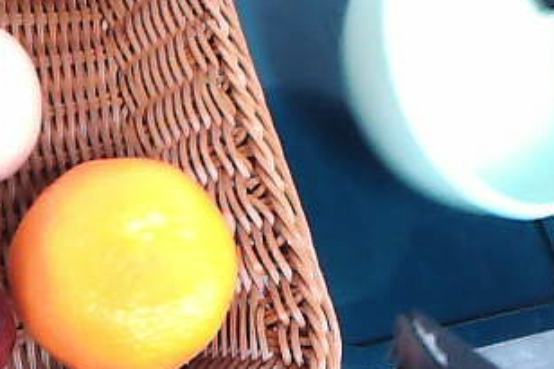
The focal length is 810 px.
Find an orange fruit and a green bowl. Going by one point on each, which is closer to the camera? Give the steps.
Orange fruit: pixel (125, 254), depth ~ 25.9 cm
Green bowl: pixel (484, 92), depth ~ 39.6 cm
Depths: 25.9 < 39.6
Closer: orange fruit
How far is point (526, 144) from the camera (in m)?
0.37
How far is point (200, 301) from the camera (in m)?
0.26
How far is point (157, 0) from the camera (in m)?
0.34
